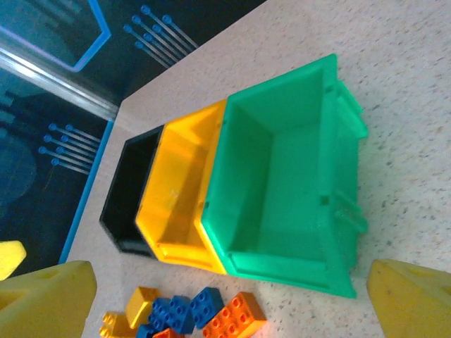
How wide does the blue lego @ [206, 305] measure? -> 3.7 cm
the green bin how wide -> 12.9 cm
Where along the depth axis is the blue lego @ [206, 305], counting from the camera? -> 28.7 cm
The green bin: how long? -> 18.7 cm
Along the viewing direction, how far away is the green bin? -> 27.9 cm
